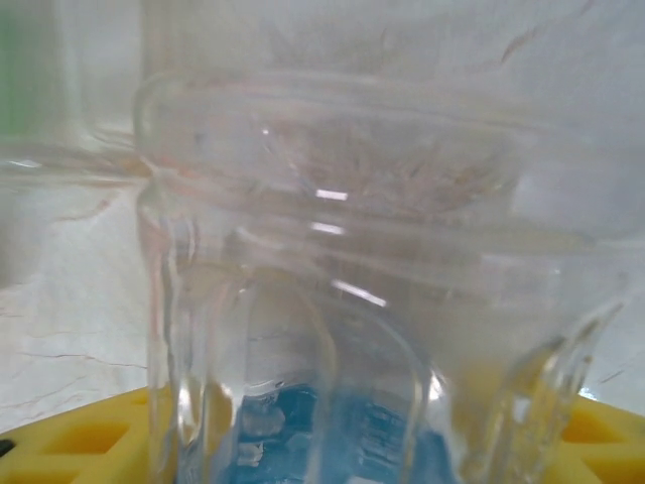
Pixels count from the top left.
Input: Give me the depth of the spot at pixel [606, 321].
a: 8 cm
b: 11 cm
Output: b: 11 cm
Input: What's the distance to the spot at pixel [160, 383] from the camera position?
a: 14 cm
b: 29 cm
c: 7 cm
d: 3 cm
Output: a: 14 cm
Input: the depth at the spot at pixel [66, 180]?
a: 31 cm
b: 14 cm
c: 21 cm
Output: b: 14 cm
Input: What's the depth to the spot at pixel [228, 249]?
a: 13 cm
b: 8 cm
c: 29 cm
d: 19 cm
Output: a: 13 cm
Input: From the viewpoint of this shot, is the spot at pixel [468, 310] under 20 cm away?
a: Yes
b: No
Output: a: Yes
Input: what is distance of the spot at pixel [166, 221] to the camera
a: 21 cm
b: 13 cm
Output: b: 13 cm
